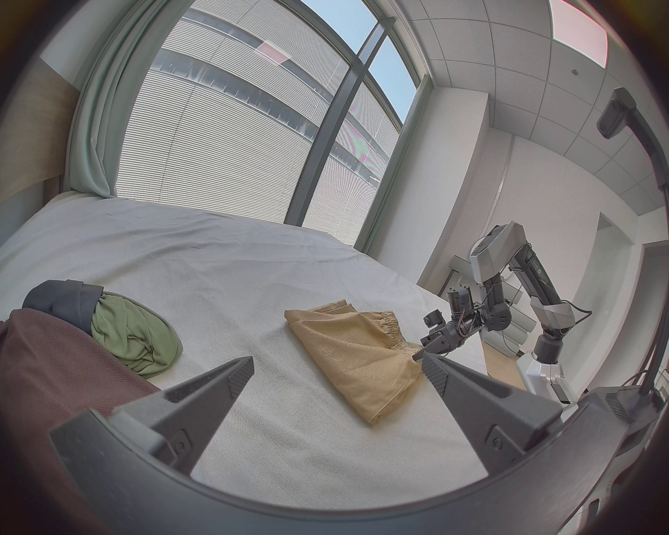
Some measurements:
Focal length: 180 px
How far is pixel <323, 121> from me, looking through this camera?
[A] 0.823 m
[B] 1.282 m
B
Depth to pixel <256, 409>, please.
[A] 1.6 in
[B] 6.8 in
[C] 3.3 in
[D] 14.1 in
B
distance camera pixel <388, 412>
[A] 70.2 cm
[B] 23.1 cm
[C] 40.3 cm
B
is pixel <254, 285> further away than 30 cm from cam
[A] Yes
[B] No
A
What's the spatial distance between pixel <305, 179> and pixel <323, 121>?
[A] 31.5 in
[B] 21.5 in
B
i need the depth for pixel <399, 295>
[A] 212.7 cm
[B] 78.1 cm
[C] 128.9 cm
B
